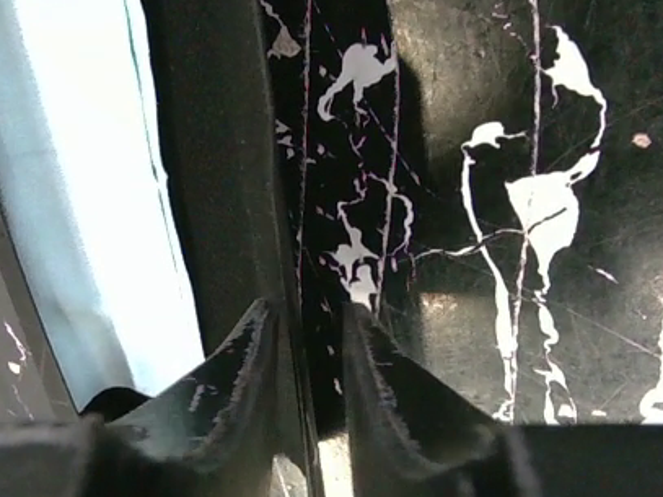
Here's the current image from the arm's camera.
From the camera's point of view, is the spot at pixel (577, 326) or the spot at pixel (7, 367) farther away?
The spot at pixel (7, 367) is further.

How far away does the spot at pixel (619, 31) sit from the point where this was shot?
Looks like 0.112 m.

depth from camera for the spot at pixel (637, 109)
Approximately 0.117 m.

Farther one, the spot at pixel (69, 455) or the spot at pixel (95, 134)?
It's the spot at pixel (95, 134).

Looking at this photo, what's the depth of the spot at pixel (59, 486)?
Its depth is about 0.043 m.

